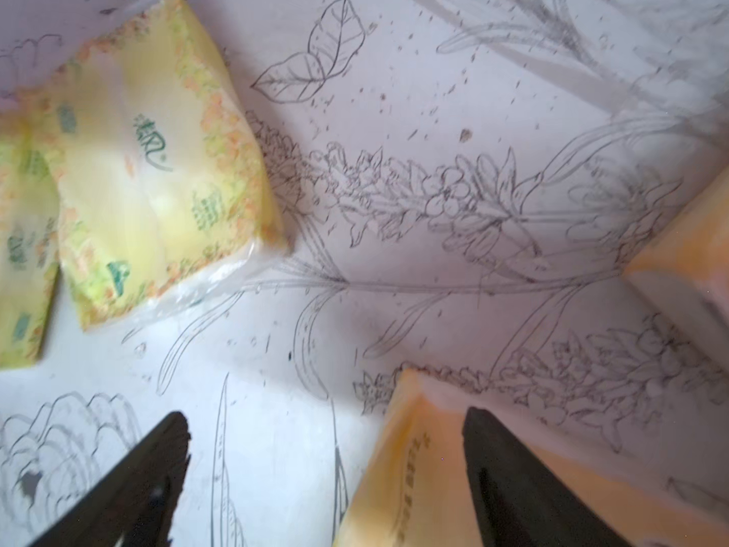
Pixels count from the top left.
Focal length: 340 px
[request] Relative to the gripper, is the orange pack seen at <418, 466> on the left? Write 1 for yes and 0 for no.
[reply] 0
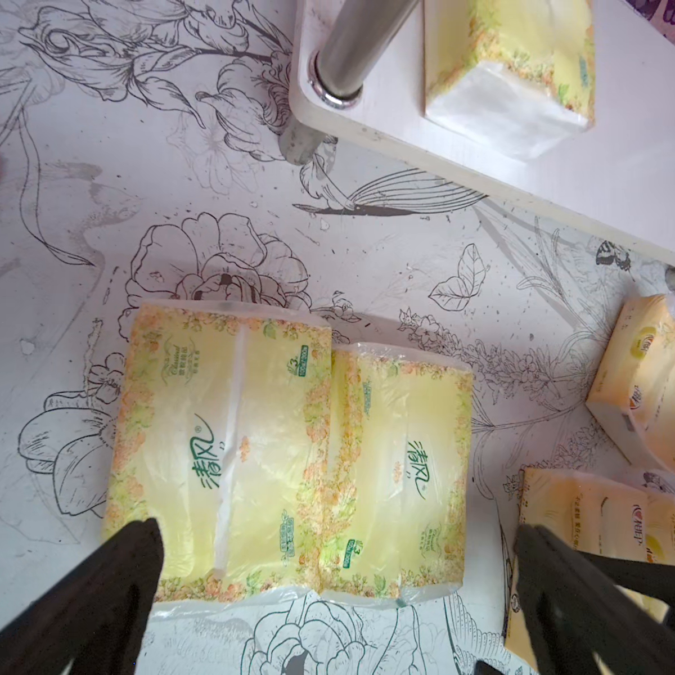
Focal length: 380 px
[request] Relative to the gripper, is the pale yellow packs seen at <220, 445> on the left? Write 1 for yes and 0 for no.
[reply] 1
